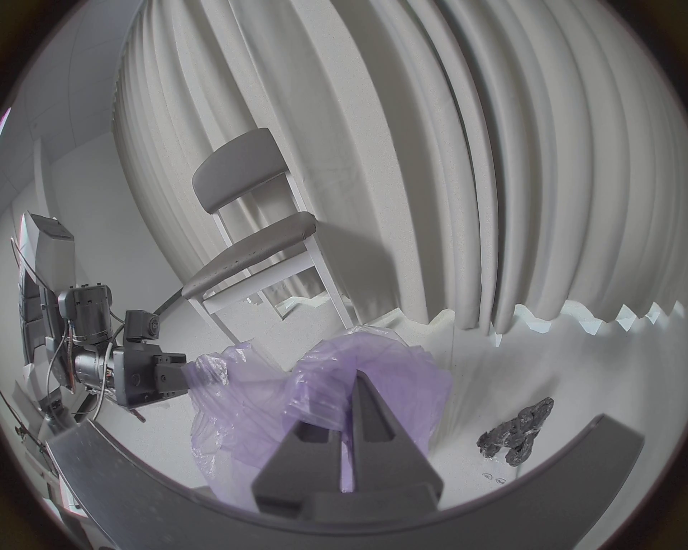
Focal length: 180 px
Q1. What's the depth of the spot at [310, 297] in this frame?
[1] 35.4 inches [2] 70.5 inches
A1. [1]

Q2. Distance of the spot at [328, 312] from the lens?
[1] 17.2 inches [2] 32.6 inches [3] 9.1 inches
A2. [2]

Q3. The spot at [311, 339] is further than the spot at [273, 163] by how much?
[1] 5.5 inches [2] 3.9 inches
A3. [1]

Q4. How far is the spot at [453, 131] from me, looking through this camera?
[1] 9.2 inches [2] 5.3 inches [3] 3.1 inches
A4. [1]

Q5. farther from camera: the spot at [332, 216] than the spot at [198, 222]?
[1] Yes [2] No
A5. [2]

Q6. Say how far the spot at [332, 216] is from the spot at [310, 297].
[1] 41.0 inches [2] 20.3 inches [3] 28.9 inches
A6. [2]

